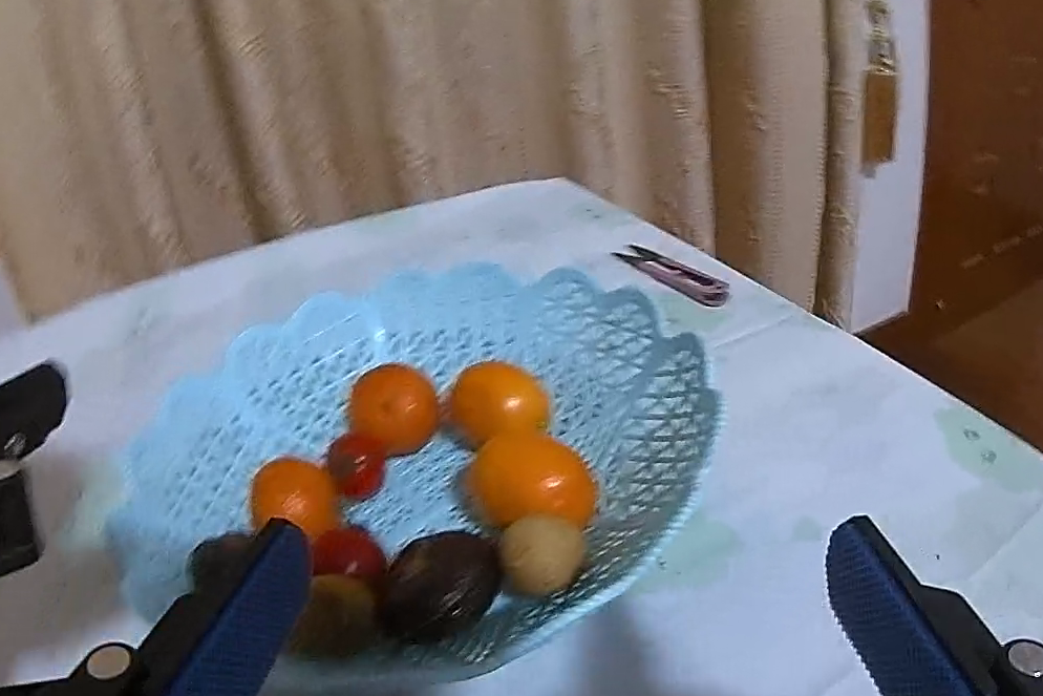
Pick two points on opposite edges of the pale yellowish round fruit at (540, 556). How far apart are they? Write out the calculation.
Real span: about 2.5 cm
Edges: (499, 556), (584, 556)
Apparent span = 584 - 499 = 85 px
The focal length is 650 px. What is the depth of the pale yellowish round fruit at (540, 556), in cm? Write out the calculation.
Distance from the camera = focal length * real span / apparent span = 650 * 2.5 / 85 = 19.1 cm
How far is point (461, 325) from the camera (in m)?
0.30
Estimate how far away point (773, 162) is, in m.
0.85
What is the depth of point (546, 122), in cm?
79.4
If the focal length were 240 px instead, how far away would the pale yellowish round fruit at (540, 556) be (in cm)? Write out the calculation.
Distance from the camera = focal length * real span / apparent span = 240 * 2.5 / 85 = 7.1 cm
